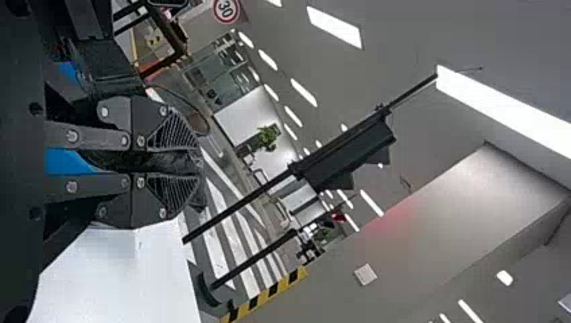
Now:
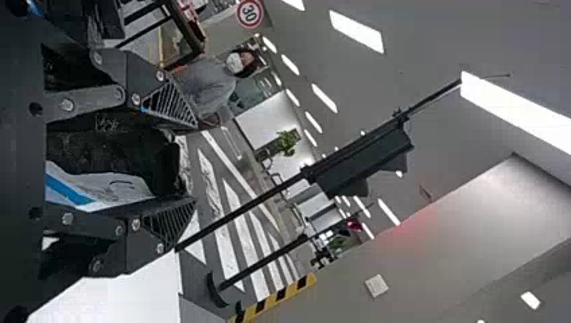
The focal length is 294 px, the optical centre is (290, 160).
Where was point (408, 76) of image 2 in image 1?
[386, 70]
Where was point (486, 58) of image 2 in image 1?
[460, 52]
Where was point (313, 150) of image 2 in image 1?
[293, 143]
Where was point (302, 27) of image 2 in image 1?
[279, 23]
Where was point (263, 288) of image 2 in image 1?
[253, 285]
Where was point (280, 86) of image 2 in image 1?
[258, 81]
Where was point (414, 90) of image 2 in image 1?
[392, 84]
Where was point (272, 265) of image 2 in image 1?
[261, 262]
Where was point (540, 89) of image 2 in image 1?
[509, 81]
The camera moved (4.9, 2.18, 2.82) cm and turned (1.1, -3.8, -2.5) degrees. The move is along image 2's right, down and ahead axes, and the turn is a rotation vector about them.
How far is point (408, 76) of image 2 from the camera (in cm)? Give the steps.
Same point in image 1: (386, 70)
Lens distortion: small
Without the rotation = (386, 70) rotated by (-1.1, 3.8, 2.5) degrees = (411, 79)
Shift in x = 411 − 408 = 3 px, too small to triangulate
Estimated depth ≈ 334.4 cm
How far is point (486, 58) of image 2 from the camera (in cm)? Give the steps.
Same point in image 1: (460, 52)
Lens distortion: small
Without the rotation = (460, 52) rotated by (-1.1, 3.8, 2.5) degrees = (490, 62)
Shift in x = 490 − 486 = 4 px, too small to triangulate
Estimated depth ≈ 218.3 cm
